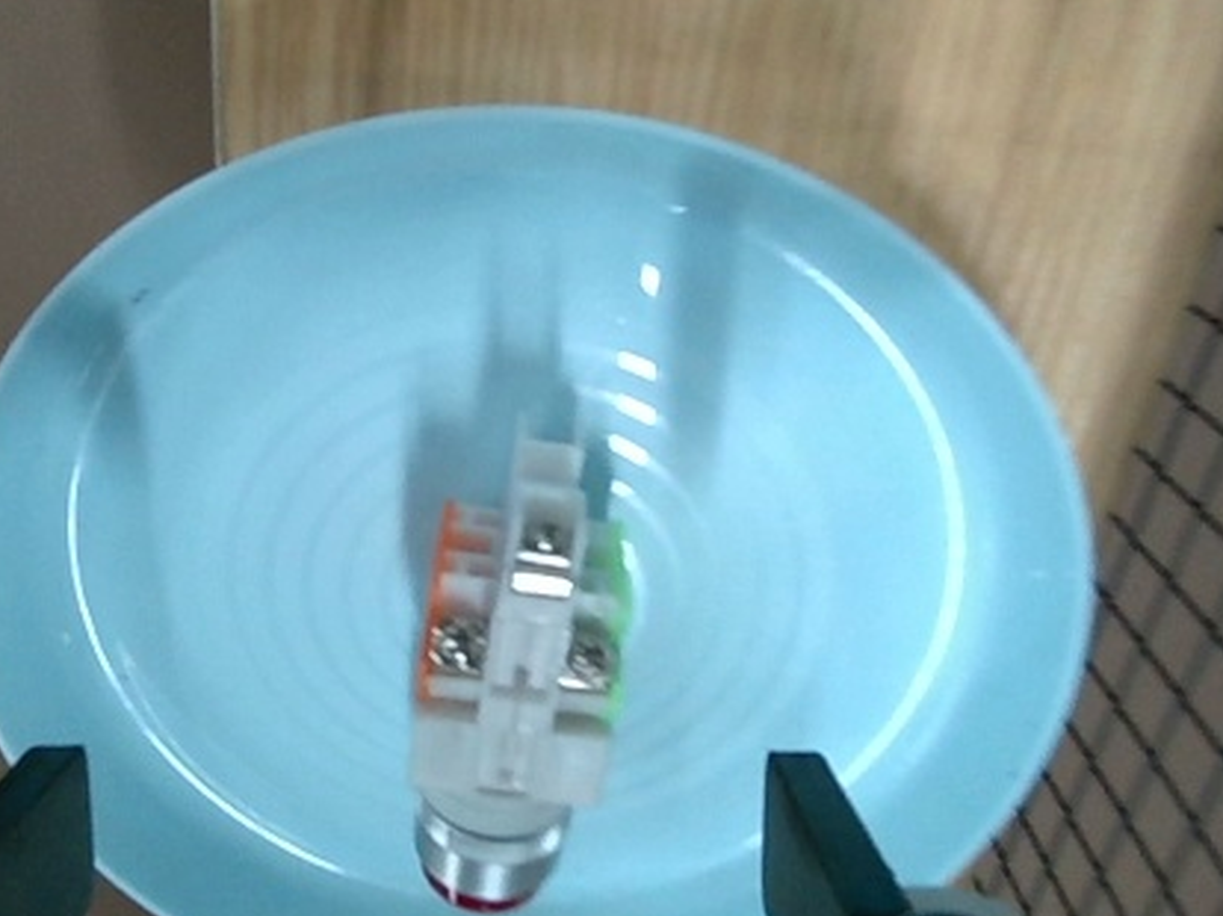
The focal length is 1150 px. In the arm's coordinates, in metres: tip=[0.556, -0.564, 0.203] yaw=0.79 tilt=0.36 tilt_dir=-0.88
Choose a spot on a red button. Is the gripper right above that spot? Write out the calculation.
Red button: at (512, 672)
Spot straight below the gripper: (440, 702)
Offset right in the picture ≈ 0.012 m
Offset up in the picture ≈ 0.006 m
Picture right, in the arm's axes = (cos(yaw), sin(yaw)) = (cos(0.79), sin(0.79)) = (0.704, 0.710)
Picture up, in the arm's axes = (-sin(yaw), cos(yaw)) = (-0.710, 0.704)
Move = offset right × picture right + offset up × picture up = 0.012 × (0.704, 0.710) + 0.006 × (-0.710, 0.704) = (0.004, 0.013) m
Goal = tip + move = (0.556, -0.564) + (0.004, 0.013) = (0.560, -0.551) m
Distance to move = √(0.004² + 0.013²) = 0.014 m
Lined up (within 0.02 m)? 0.014 < 0.02, so yes
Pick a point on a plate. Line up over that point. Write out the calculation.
Plate: at (193, 459)
Spot straight below the gripper: (440, 702)
Offset right in the picture ≈ -0.042 m
Offset up in the picture ≈ 0.033 m
Picture right, in the arm's axes = (cos(yaw), sin(yaw)) = (cos(0.79), sin(0.79)) = (0.704, 0.710)
Picture up, in the arm's axes = (-sin(yaw), cos(yaw)) = (-0.710, 0.704)
Move = offset right × picture right + offset up × picture up = -0.042 × (0.704, 0.710) + 0.033 × (-0.710, 0.704) = (-0.053, -0.007) m
Goal = tip + move = (0.556, -0.564) + (-0.053, -0.007) = (0.503, -0.571) m
Distance to move = √((-0.053)² + (-0.007)²) = 0.053 m
Lined up before moving (within 0.02 m)? 0.053 ≥ 0.02, so no
